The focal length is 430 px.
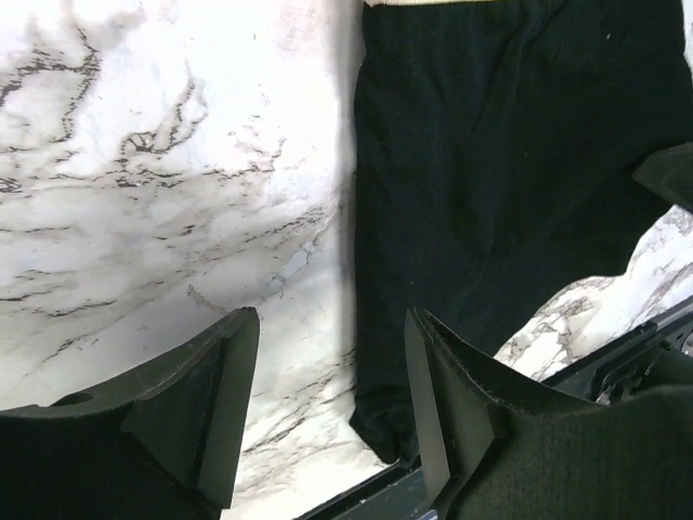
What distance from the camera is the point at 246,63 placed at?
0.124 m

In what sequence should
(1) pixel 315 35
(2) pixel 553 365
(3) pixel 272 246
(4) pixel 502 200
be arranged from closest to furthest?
1. (1) pixel 315 35
2. (3) pixel 272 246
3. (4) pixel 502 200
4. (2) pixel 553 365

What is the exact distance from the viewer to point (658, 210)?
20.6cm

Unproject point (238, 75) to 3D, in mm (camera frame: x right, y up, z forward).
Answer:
(-33, 56, 124)

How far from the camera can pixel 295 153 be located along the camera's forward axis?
0.471ft

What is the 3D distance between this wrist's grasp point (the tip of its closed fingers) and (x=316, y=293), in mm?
26

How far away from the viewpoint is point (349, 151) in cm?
15.5

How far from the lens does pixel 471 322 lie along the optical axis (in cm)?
22.8

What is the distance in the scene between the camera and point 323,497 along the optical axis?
235 mm

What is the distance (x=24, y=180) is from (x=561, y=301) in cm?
30.2

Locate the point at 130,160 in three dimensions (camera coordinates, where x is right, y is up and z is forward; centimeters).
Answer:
(-6.1, 2.9, 11.8)

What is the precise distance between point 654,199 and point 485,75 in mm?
111

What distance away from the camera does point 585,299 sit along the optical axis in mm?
315

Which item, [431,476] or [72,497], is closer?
[72,497]

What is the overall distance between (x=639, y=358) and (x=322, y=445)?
36.3 cm

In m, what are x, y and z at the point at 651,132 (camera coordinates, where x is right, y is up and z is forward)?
(0.130, 0.057, 0.181)

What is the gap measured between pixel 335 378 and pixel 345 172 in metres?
0.098

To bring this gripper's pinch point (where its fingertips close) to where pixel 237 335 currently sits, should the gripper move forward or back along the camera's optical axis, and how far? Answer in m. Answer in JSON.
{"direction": "back", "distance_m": 0.029}

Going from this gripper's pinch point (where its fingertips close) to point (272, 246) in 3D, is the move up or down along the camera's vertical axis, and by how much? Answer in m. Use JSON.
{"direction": "up", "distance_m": 0.026}

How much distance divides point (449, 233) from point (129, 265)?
123mm

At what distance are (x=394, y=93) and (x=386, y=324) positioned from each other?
0.092 m

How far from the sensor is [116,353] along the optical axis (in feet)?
0.451

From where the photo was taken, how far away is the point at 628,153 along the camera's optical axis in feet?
0.618

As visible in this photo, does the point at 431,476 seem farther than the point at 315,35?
No

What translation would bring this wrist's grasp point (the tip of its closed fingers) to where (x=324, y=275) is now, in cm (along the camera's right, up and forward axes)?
(-0.4, 1.5, 2.2)

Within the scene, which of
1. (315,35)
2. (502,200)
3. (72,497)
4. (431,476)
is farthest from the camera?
(502,200)

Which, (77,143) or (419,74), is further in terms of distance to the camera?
(419,74)
